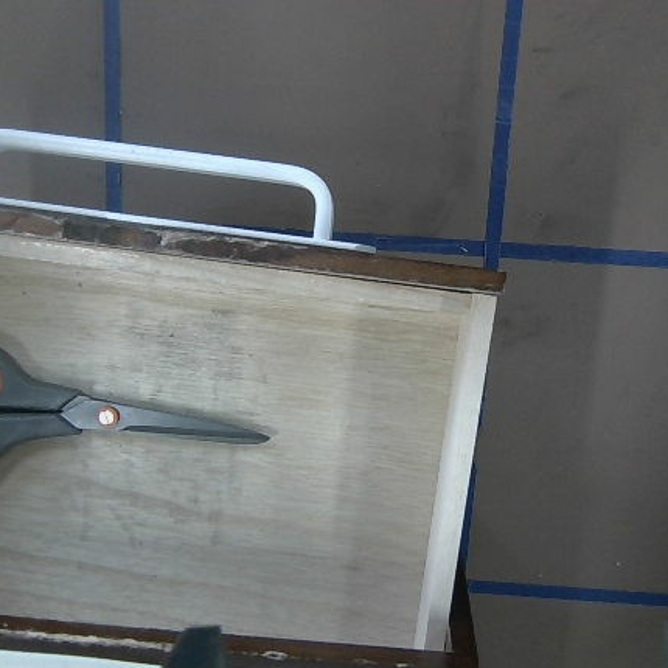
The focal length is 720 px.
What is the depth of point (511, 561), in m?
0.507
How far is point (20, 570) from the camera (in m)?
0.376
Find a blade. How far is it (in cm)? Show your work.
Position in the image: (86, 412)
Opposite edges: (65, 409), (256, 444)
Apparent size = √((256 - 65)² + (444 - 409)²) = 194 px
Physical size ≈ 9.5 cm
Depth = focal length · physical size / apparent size = 720 · 9.5 / 194 = 35.3 cm
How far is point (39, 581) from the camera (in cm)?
37.7
